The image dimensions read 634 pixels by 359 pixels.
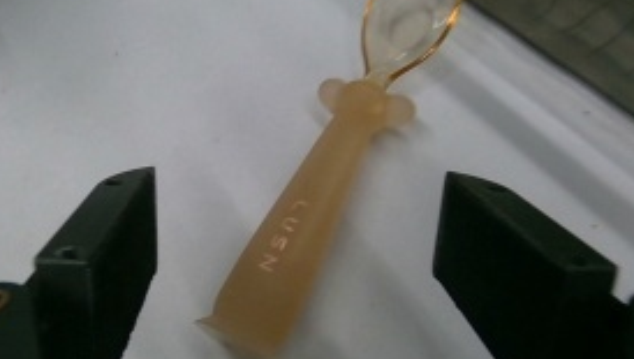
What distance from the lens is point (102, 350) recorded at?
0.064 metres

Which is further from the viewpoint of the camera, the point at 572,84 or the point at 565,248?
the point at 572,84

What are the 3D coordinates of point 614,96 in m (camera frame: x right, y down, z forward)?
(0.079, -0.023, 0.147)

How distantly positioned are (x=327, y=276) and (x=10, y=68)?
128 millimetres

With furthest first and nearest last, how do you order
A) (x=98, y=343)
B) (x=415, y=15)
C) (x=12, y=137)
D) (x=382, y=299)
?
(x=415, y=15), (x=12, y=137), (x=382, y=299), (x=98, y=343)

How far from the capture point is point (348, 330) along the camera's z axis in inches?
4.78

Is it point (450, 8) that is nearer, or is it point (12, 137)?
point (12, 137)

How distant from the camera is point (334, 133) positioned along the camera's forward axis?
0.133 m

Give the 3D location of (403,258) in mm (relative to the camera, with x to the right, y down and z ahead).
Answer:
(21, 19, 130)

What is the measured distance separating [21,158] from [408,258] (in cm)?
11.5

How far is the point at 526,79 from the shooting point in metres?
0.155

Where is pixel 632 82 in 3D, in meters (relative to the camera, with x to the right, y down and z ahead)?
(0.080, -0.025, 0.141)

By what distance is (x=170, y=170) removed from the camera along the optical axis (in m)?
0.141

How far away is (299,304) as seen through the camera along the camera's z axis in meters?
0.115

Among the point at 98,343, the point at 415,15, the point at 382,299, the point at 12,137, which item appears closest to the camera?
the point at 98,343

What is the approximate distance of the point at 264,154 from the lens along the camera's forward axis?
14.3 cm

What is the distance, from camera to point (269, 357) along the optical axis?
11.8 cm

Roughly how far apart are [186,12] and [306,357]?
120mm

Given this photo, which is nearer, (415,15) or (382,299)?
(382,299)

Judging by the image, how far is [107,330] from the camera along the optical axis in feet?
0.215

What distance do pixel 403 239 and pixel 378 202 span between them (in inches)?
0.46

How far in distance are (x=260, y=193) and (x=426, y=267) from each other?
1.83 inches

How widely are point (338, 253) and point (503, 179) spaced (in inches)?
1.90
